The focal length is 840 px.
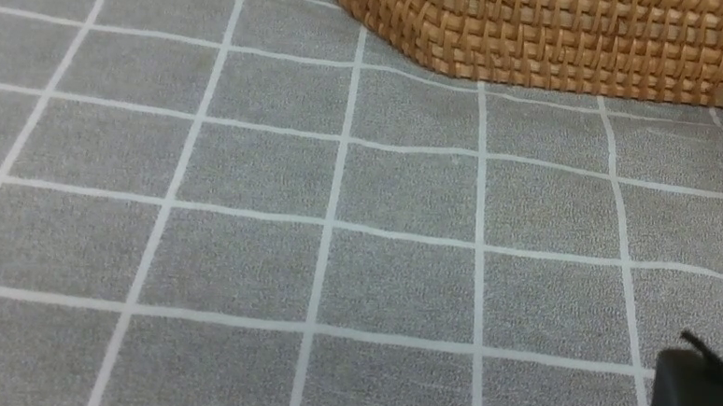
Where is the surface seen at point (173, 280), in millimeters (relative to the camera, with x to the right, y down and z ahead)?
(-53, 22, 246)

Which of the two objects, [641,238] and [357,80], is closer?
[641,238]

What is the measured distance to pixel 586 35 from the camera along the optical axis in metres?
0.309

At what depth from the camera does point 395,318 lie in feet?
0.806

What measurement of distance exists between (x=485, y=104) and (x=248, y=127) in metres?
0.089

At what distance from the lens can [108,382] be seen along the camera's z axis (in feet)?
0.731

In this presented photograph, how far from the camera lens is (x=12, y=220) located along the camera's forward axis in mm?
254

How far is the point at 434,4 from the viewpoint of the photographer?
304 millimetres

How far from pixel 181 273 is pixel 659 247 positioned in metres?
0.154

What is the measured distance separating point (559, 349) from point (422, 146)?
90 mm

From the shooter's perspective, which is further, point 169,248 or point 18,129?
point 18,129

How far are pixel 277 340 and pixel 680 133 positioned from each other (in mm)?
182

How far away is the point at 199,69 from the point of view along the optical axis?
30.9 centimetres

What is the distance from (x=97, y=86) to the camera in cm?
29.7

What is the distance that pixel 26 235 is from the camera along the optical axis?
25.1 cm

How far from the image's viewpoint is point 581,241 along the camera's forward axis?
27.4 centimetres

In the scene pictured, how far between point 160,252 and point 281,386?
5.6 centimetres

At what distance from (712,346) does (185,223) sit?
165mm

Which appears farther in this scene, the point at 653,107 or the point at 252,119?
the point at 653,107

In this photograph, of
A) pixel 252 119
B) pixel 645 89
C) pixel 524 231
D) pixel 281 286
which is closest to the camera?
pixel 281 286

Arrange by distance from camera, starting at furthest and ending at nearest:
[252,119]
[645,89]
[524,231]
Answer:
[645,89] → [252,119] → [524,231]

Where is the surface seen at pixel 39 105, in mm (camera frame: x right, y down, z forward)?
(-103, -31, 287)

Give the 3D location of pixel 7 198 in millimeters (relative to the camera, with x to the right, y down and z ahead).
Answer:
(-102, -1, 260)
